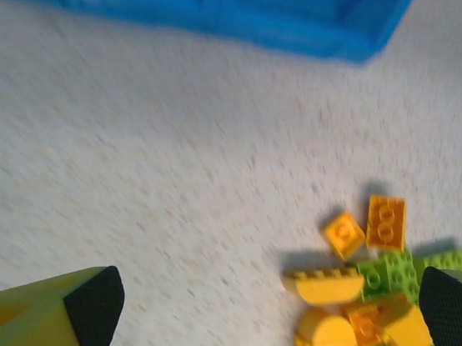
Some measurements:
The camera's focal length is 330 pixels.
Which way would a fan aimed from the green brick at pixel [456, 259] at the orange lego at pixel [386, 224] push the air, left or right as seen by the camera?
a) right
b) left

b

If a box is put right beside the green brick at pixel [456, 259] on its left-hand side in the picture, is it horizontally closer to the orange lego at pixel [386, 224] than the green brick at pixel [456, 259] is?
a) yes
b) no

a

